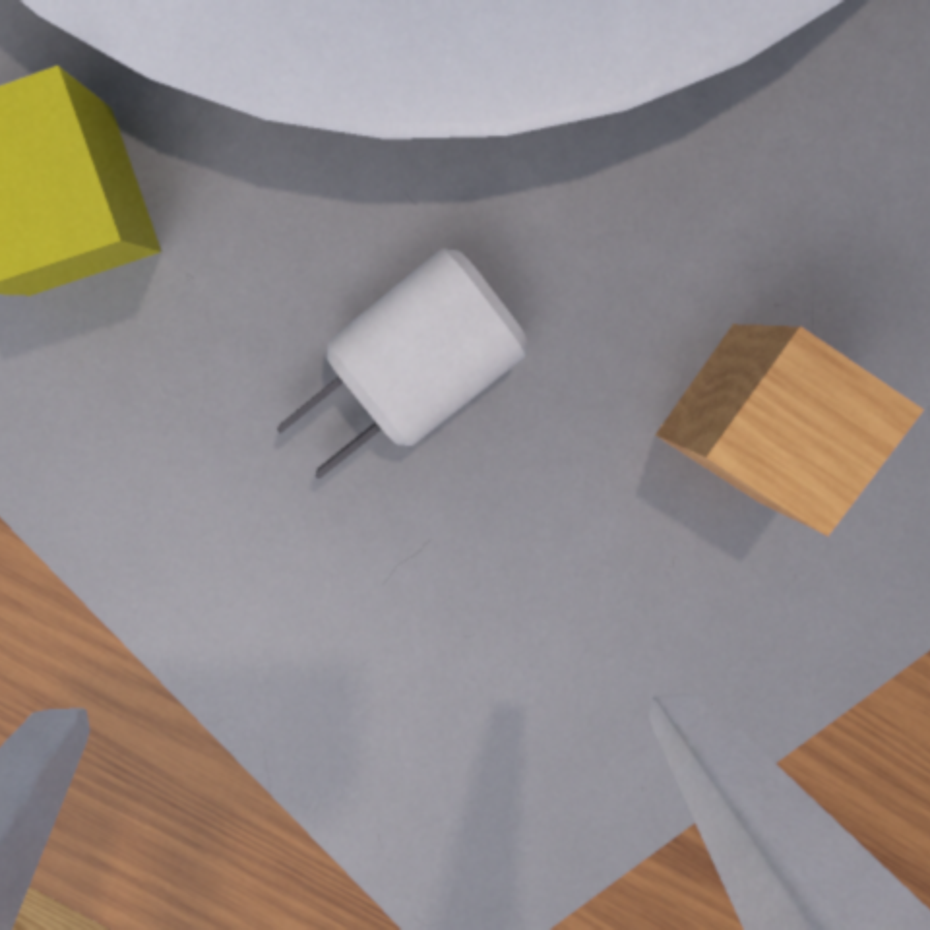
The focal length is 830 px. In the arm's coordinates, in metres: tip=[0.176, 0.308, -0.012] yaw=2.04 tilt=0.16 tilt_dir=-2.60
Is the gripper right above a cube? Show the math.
Cube: pixel (30, 186)
Where the gripper would land: (369, 559)
Offset right in the picture ≈ -0.059 m
Offset up in the picture ≈ 0.080 m
Picture right, in the arm's axes = (cos(yaw), sin(yaw)) = (cos(2.04), sin(2.04)) = (-0.452, 0.892)
Picture up, in the arm's axes = (-sin(yaw), cos(yaw)) = (-0.892, -0.452)
Move = offset right × picture right + offset up × picture up = -0.059 × (-0.452, 0.892) + 0.080 × (-0.892, -0.452) = (-0.045, -0.089) m
New position = tip + move = (0.176, 0.308) + (-0.045, -0.089) = (0.131, 0.219) m
Length of the move = √((-0.045)² + (-0.089)²) = 0.100 m
Lined up (within 0.02 m)? 0.100 ≥ 0.02, so no
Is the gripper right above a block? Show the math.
Block: pixel (789, 423)
Where the gripper would land: (369, 559)
Offset right in the picture ≈ 0.080 m
Offset up in the picture ≈ 0.034 m
Picture right, in the arm's axes = (cos(yaw), sin(yaw)) = (cos(2.04), sin(2.04)) = (-0.452, 0.892)
Picture up, in the arm's axes = (-sin(yaw), cos(yaw)) = (-0.892, -0.452)
Move = offset right × picture right + offset up × picture up = 0.080 × (-0.452, 0.892) + 0.034 × (-0.892, -0.452) = (-0.066, 0.056) m
New position = tip + move = (0.176, 0.308) + (-0.066, 0.056) = (0.110, 0.364) m
Length of the move = √((-0.066)² + 0.056²) = 0.087 m
Lined up (within 0.02 m)? 0.087 ≥ 0.02, so no
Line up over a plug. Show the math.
Plug: pixel (421, 351)
Where the gripper would land: (369, 559)
Offset right in the picture ≈ 0.011 m
Offset up in the picture ≈ 0.048 m
Picture right, in the arm's axes = (cos(yaw), sin(yaw)) = (cos(2.04), sin(2.04)) = (-0.452, 0.892)
Picture up, in the arm's axes = (-sin(yaw), cos(yaw)) = (-0.892, -0.452)
Move = offset right × picture right + offset up × picture up = 0.011 × (-0.452, 0.892) + 0.048 × (-0.892, -0.452) = (-0.048, -0.012) m
New position = tip + move = (0.176, 0.308) + (-0.048, -0.012) = (0.128, 0.296) m
Length of the move = √((-0.048)² + (-0.012)²) = 0.049 m
Already lined up (within 0.02 m)? 0.049 ≥ 0.02, so no
